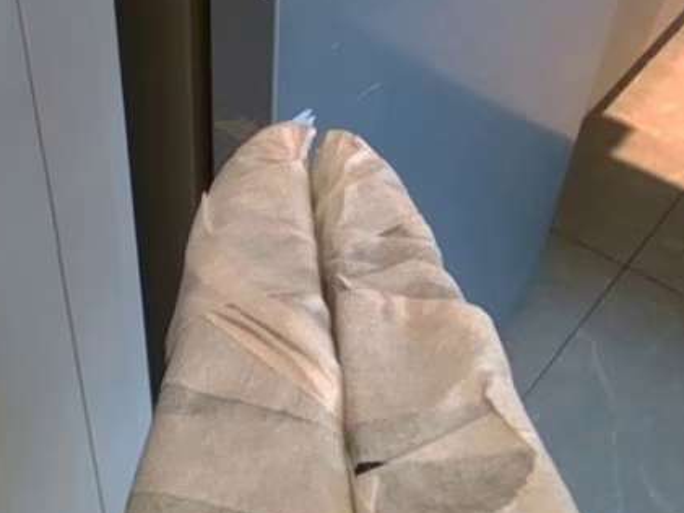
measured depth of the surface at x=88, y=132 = 599 millimeters
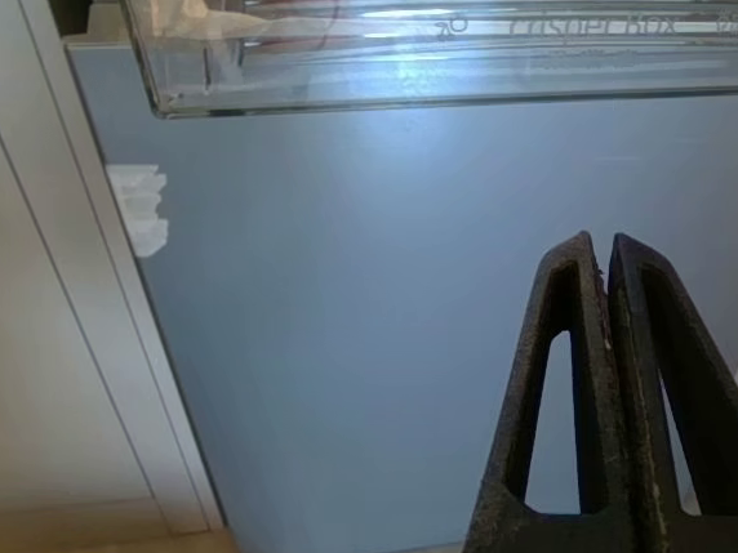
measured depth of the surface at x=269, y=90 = 442 millimeters
